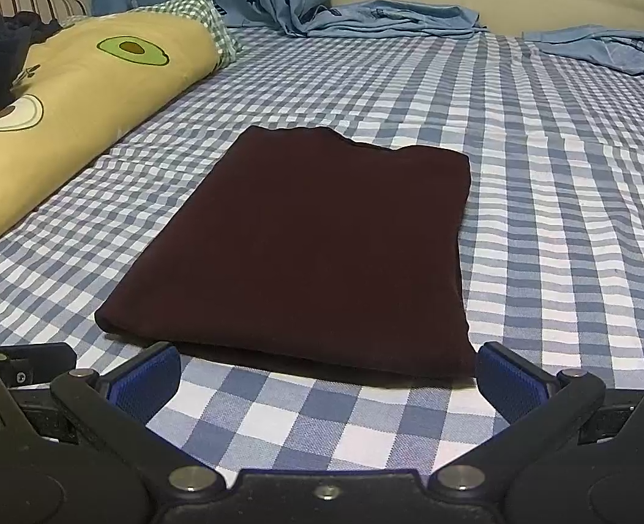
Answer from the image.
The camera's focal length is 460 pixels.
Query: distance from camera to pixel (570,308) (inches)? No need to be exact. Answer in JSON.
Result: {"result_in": 14}
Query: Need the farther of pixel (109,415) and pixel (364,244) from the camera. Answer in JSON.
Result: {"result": "pixel (364,244)"}
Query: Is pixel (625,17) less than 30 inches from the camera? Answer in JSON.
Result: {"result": false}
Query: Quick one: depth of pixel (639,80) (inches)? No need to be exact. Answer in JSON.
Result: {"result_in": 35}
